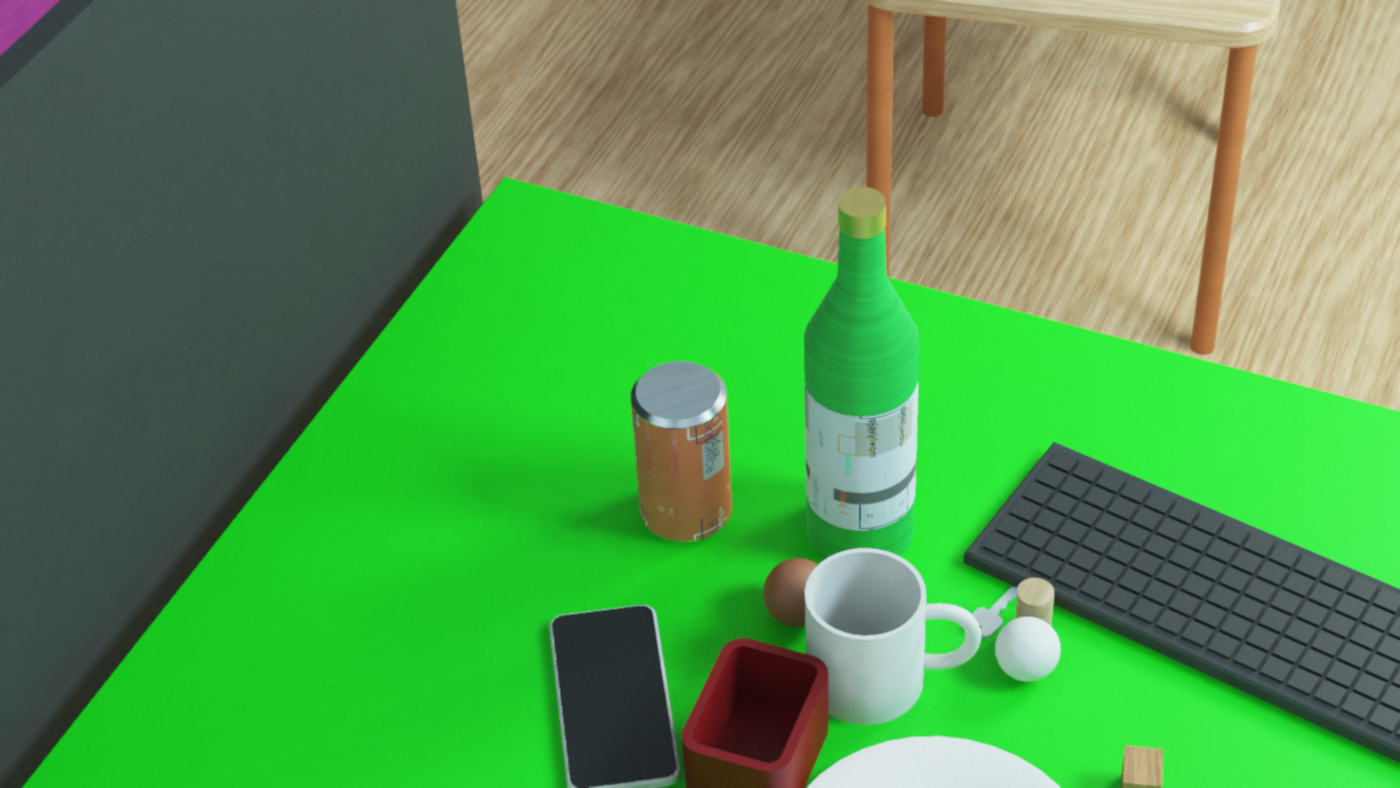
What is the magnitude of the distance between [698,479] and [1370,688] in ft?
1.535

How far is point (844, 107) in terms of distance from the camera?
124.43 inches

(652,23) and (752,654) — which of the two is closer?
(752,654)

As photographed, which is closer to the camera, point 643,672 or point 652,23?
point 643,672

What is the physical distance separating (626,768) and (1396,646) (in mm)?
516

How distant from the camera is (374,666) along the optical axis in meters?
1.664

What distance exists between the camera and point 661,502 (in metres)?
1.705

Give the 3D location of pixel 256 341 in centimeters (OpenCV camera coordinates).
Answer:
(-32.6, -3.9, 179.6)

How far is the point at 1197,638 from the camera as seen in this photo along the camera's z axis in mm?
1629

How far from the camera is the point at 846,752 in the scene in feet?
5.232

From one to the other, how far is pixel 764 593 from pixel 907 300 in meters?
0.346

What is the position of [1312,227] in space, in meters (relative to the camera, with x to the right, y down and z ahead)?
(0.741, -0.201, 2.952)

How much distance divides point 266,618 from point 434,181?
17.77 inches

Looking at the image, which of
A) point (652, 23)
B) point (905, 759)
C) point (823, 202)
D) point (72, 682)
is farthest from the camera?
point (652, 23)

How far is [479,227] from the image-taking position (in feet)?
6.541

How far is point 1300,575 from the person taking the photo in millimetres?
1665

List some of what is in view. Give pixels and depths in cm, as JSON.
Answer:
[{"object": "ball", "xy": [788, 591], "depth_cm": 164.2}, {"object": "phone", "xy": [613, 699], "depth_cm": 162.4}]

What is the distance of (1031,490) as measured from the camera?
5.685 ft
